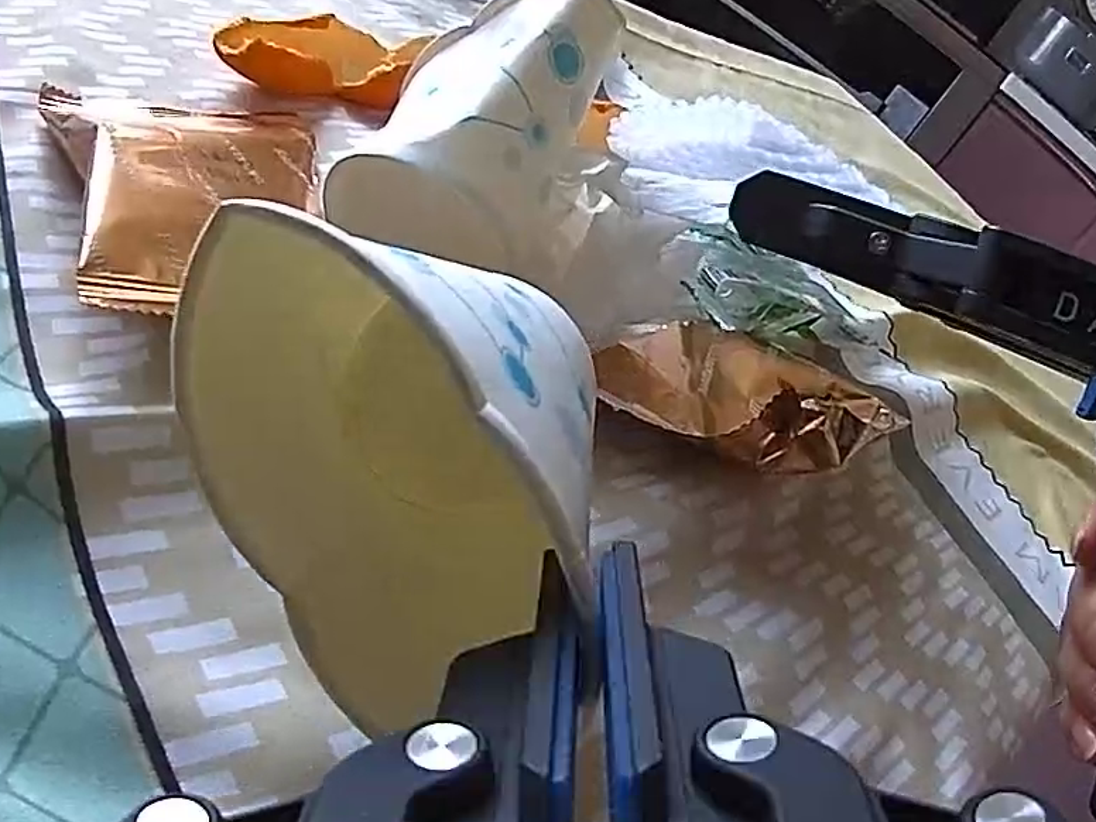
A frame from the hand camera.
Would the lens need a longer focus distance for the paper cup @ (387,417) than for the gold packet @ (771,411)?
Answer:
no
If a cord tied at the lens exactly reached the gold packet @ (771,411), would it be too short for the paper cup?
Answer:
no
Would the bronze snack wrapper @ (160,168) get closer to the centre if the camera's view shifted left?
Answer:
yes
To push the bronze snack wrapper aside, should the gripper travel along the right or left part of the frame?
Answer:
left
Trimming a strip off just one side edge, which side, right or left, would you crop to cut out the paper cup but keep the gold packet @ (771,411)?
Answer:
left
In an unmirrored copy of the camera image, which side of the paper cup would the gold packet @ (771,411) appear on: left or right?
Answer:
right
